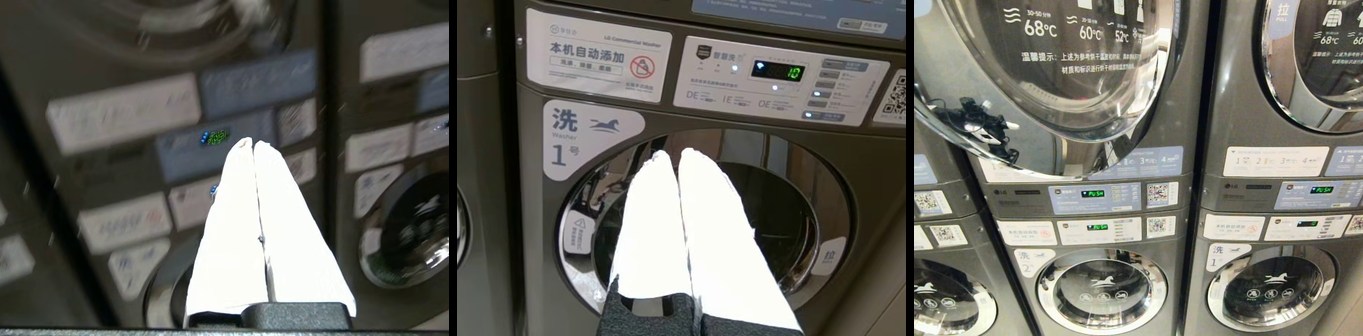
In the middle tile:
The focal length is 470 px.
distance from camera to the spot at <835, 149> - 759 mm
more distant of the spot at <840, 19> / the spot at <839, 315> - the spot at <839, 315>
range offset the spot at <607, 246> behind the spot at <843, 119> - 122 mm
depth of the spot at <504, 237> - 893 mm
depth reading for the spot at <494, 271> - 932 mm
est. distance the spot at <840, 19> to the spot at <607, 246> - 513 mm
